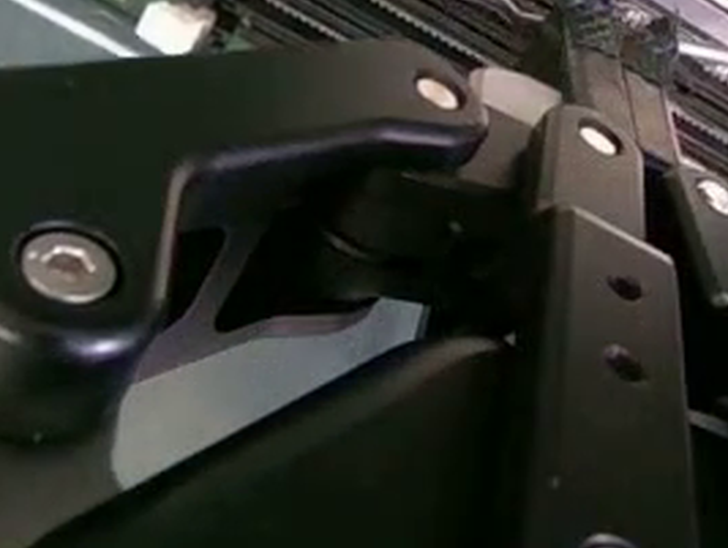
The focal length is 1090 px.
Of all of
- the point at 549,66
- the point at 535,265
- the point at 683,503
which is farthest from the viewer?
the point at 549,66

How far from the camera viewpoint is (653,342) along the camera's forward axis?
0.282 feet

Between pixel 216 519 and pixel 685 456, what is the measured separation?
32 mm

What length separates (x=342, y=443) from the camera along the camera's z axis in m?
0.076

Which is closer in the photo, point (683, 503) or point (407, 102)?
point (683, 503)

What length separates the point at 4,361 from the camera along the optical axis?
0.233 feet

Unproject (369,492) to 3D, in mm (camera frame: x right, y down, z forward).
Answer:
(1, 14, 73)

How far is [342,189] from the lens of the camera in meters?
0.105

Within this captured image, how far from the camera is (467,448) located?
0.079 m

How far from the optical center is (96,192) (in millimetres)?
81

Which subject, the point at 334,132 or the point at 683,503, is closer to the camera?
the point at 683,503

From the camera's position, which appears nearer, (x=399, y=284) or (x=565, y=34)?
(x=399, y=284)

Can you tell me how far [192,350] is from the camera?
100 mm

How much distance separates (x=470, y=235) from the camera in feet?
0.365

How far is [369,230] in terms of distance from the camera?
10.8 cm

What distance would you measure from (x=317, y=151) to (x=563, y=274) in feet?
0.081

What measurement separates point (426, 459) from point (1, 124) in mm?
40

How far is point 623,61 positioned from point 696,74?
0.038 m

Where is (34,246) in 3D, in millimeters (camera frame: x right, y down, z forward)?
(-22, -2, 75)

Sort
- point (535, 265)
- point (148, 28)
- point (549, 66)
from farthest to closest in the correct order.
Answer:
1. point (148, 28)
2. point (549, 66)
3. point (535, 265)

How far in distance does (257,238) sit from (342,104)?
0.015 meters

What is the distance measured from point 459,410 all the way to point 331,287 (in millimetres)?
32

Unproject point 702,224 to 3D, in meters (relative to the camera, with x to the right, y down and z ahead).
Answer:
(0.036, -0.005, 0.113)
